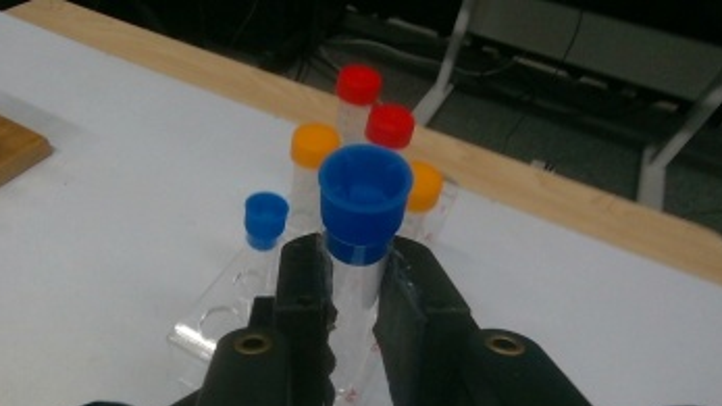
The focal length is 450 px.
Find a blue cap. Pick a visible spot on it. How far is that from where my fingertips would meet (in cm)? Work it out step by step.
Where the fingertips would meet: at (342, 275), depth: about 11.2 cm
Blue cap: at (365, 171), depth: about 7.0 cm
Forward = object depth - fingertip depth = 7.0 - 11.2 = -4.2 cm
Right of the fingertips: about 0.0 cm
Down from the fingertips: about -1.9 cm
Straight-line distance = sqrt(forward^2 + right^2 + down^2) = sqrt((-4.2)^2 + 0.0^2 + (-1.9)^2) = 4.6 cm
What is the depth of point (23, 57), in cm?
44.1
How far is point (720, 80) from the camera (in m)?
1.247
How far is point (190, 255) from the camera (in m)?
0.299
